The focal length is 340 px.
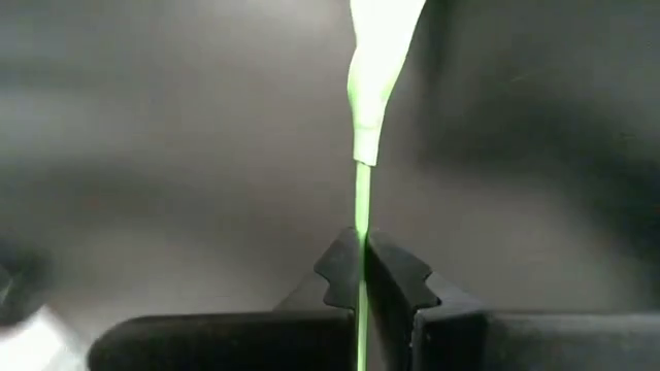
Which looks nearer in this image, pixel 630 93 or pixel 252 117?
pixel 630 93

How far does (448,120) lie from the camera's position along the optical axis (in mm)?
133

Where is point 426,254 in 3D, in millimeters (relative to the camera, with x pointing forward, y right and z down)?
(155, 41, 31)

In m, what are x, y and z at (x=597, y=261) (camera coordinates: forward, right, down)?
(0.128, 0.100, 0.029)

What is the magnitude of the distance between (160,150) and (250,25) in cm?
9.8

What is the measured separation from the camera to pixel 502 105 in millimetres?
123

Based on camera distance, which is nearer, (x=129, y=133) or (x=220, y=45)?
(x=220, y=45)

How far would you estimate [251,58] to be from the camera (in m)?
0.158

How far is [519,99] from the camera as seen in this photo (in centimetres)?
12.1

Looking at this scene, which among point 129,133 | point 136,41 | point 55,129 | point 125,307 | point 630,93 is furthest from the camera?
point 125,307

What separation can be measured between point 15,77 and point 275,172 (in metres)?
0.216

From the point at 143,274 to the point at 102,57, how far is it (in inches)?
6.02

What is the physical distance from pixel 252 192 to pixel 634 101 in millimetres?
165

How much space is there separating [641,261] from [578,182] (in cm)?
3.7

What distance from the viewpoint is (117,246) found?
25.3 centimetres

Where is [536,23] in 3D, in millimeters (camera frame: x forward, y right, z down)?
(113, 68, -55)

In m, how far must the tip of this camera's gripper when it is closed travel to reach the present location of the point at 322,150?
0.063

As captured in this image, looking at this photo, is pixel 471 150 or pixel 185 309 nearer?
pixel 471 150

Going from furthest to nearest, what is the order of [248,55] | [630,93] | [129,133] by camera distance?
[129,133], [248,55], [630,93]

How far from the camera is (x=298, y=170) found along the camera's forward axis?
167mm

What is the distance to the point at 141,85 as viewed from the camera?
190 mm

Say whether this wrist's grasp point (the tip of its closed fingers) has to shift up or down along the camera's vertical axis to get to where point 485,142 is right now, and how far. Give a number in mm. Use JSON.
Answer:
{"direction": "up", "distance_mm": 35}

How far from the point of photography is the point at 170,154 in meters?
0.199

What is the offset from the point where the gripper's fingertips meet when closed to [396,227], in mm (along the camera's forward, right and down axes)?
(47, 17, 1)

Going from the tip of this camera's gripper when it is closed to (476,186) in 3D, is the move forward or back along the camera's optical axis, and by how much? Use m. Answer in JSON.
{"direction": "forward", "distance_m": 0.027}

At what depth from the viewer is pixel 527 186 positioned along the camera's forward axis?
129mm
